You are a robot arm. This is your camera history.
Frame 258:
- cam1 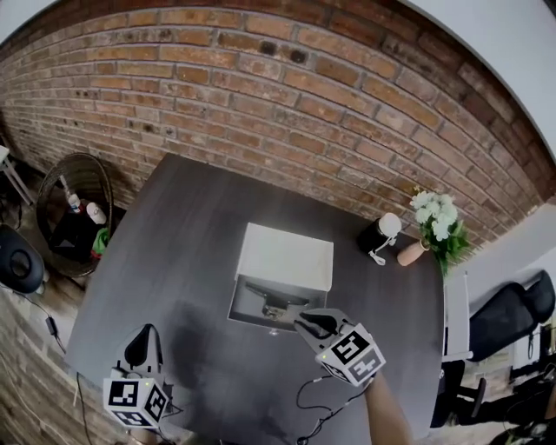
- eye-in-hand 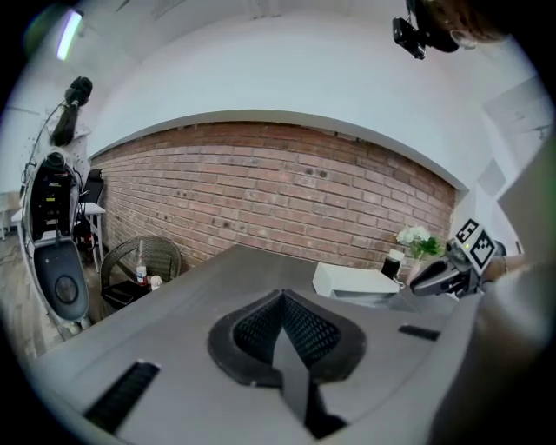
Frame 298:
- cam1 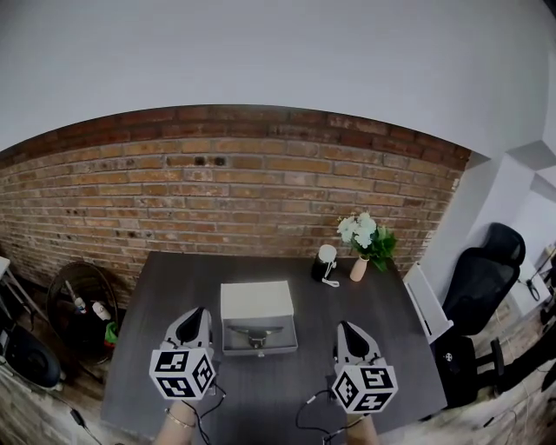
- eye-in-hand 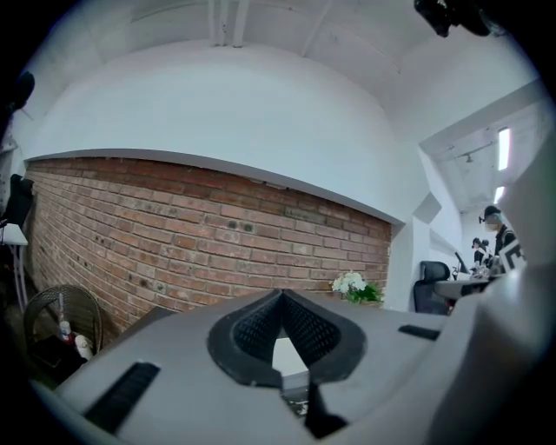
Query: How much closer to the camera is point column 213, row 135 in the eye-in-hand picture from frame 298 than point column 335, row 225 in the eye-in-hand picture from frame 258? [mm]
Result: 177 millimetres
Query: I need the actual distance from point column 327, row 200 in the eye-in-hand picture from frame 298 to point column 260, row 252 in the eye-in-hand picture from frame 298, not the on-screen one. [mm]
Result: Roughly 469 millimetres
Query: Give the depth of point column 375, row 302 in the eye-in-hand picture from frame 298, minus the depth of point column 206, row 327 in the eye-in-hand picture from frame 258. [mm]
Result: 543 millimetres
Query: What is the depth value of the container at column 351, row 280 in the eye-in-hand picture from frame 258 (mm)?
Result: Roughly 344 millimetres
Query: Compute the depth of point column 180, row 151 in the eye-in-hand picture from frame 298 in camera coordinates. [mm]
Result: Roughly 409 millimetres
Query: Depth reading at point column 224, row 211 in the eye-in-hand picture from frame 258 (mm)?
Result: Roughly 692 millimetres
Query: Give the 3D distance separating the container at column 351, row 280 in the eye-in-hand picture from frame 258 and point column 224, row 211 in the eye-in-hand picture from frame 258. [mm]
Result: Roughly 666 millimetres
